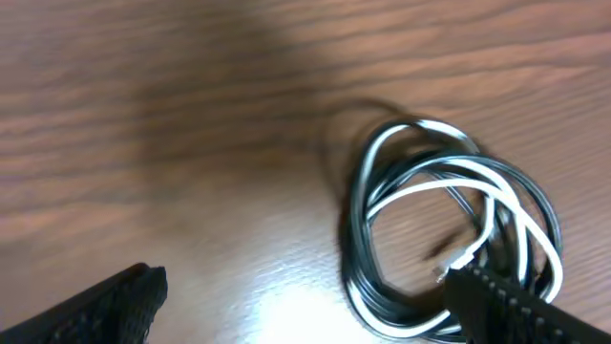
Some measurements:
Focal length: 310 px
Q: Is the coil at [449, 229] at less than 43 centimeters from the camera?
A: yep
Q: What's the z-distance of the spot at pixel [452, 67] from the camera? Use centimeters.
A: 19.1 centimeters
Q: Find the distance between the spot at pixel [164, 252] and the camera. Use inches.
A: 6.4 inches
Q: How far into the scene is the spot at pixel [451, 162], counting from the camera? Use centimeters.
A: 17.1 centimeters
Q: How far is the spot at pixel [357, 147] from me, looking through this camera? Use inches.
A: 7.1 inches
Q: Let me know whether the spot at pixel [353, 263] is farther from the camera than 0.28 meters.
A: nope
